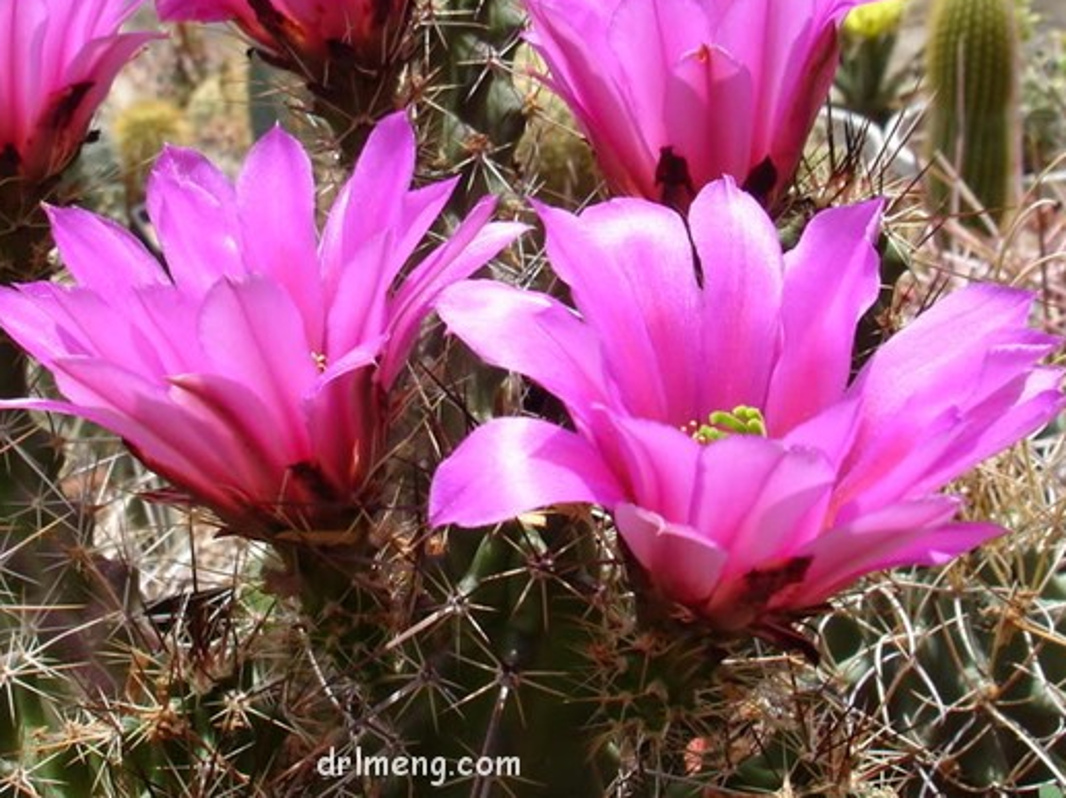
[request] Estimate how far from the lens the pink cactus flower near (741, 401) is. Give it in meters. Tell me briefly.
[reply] The depth of the pink cactus flower near (741, 401) is 0.318 meters.
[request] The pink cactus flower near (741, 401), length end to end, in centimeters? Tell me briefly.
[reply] The longest measurement of the pink cactus flower near (741, 401) is around 7.2 centimeters.
